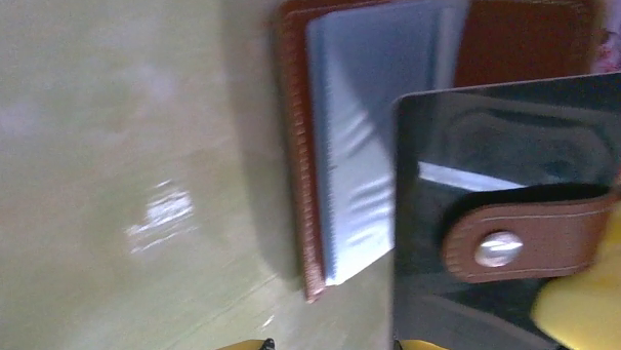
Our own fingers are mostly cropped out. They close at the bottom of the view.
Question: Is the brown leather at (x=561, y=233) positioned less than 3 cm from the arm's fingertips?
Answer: no

